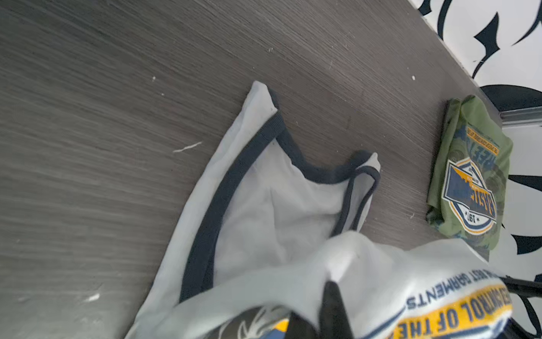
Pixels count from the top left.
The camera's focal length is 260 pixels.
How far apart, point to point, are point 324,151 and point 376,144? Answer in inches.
3.9in.
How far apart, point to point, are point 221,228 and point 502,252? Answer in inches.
26.8in.
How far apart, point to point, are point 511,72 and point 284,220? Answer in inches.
23.4in.
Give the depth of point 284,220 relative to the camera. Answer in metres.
0.278m.
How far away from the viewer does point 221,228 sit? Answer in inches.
9.7in.
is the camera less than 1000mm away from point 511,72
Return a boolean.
True
